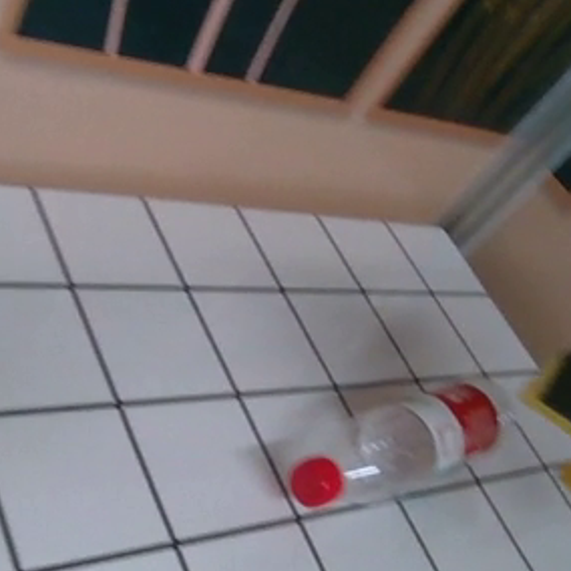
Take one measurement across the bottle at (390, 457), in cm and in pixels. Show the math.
Physical size: about 6.5 cm
Opposite edges: (375, 405), (401, 494)
Size in the image = sqrt((401 - 375)^2 + (494 - 405)^2) = 93 px
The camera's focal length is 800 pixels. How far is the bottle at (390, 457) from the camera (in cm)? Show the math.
Depth = focal length * physical size / size in the image = 800 * 6.5 / 93 = 55.9 cm
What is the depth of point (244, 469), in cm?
53.4
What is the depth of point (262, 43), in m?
0.590
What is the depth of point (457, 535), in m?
0.593
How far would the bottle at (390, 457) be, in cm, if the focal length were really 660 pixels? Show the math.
Depth = focal length * physical size / size in the image = 660 * 6.5 / 93 = 46.1 cm
